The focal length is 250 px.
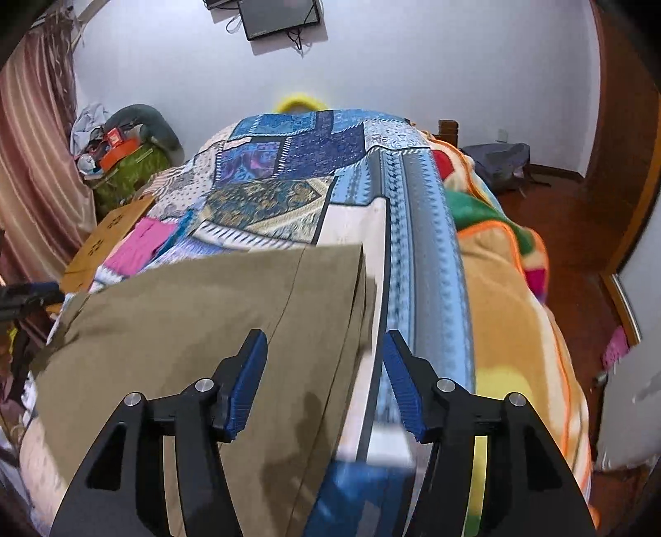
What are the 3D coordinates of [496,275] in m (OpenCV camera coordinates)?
(0.188, 0.000, 0.229)

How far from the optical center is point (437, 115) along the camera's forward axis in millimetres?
1172

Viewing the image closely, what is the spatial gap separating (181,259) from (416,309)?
0.274 meters

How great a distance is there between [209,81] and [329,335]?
1647 millimetres

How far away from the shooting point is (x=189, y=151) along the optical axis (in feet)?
4.753

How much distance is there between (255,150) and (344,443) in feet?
2.075

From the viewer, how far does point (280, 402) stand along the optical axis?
167 millimetres

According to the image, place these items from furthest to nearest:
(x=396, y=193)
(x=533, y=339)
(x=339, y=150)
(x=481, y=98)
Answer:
(x=481, y=98) > (x=339, y=150) > (x=396, y=193) > (x=533, y=339)

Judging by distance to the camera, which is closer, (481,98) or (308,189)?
(308,189)

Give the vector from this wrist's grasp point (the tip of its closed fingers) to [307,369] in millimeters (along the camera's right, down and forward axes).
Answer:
(-12, 36, 56)

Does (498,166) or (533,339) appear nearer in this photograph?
(533,339)

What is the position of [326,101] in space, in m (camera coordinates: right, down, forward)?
(0.023, -0.984, 1.198)

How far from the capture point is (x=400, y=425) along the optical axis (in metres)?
0.161

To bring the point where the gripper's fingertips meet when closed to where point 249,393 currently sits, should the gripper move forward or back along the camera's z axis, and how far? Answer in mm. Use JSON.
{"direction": "back", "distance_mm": 50}

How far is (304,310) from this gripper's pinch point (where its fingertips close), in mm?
93

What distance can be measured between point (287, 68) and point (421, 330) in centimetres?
147.8

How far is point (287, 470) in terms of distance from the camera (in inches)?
5.26

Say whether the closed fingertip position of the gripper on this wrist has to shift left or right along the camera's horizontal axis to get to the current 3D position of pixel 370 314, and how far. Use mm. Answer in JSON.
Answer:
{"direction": "right", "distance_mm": 43}

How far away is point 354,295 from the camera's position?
9.25 inches

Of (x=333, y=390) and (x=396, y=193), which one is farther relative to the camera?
(x=396, y=193)

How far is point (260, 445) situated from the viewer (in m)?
0.142

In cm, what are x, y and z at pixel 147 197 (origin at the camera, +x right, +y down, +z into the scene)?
(-70.6, -31.5, 81.3)

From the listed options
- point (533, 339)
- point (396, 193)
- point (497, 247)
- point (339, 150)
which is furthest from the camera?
point (339, 150)

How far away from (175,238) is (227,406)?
0.408 meters

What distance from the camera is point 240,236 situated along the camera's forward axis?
0.317 metres

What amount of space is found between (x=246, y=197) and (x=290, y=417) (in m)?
0.309

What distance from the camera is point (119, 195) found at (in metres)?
1.198
